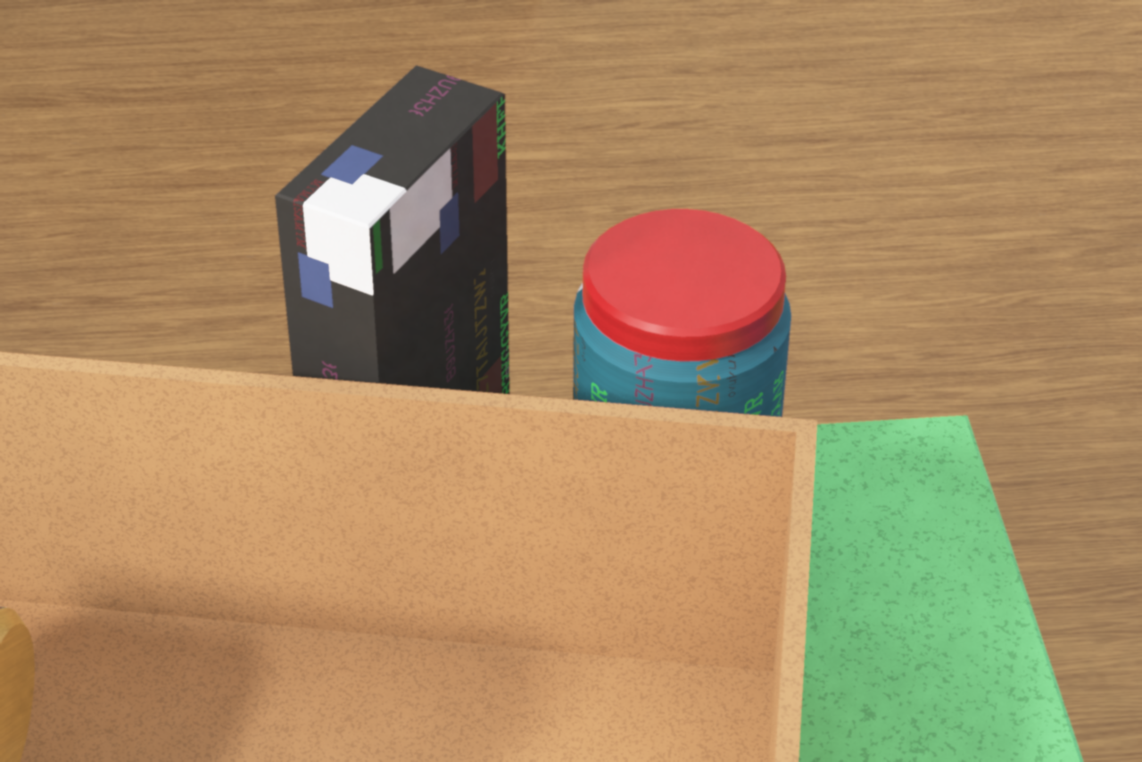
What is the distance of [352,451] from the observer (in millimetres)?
768

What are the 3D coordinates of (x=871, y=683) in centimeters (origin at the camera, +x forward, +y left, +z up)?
(81.6, -10.8, -10.9)

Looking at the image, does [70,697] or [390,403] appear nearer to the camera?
[390,403]

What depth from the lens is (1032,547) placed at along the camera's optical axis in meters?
1.731

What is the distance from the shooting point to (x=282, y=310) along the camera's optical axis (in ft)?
6.358

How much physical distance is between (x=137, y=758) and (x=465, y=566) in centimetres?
13.1

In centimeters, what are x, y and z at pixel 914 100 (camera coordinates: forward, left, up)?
(218.2, -33.1, 27.0)

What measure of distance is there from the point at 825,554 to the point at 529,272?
1.135 metres

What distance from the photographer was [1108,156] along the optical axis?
6.938 feet

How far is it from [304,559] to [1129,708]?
95.8 cm

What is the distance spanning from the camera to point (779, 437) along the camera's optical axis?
2.431ft

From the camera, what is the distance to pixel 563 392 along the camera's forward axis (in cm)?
186.2

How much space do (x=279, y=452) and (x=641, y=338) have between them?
0.129m

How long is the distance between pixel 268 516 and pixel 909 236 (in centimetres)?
130.6

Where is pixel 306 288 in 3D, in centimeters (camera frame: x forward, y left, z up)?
(75.2, 8.8, 3.1)

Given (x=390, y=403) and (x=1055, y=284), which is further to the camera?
(x=1055, y=284)

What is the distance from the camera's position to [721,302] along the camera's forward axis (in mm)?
784

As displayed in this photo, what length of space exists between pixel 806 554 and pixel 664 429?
0.242ft

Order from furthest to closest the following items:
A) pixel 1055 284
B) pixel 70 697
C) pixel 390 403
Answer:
pixel 1055 284 → pixel 70 697 → pixel 390 403

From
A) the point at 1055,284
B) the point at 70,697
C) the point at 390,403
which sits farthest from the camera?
the point at 1055,284

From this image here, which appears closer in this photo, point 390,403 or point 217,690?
point 390,403

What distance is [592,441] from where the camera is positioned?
75.2cm

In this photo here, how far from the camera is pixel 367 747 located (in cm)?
78.9
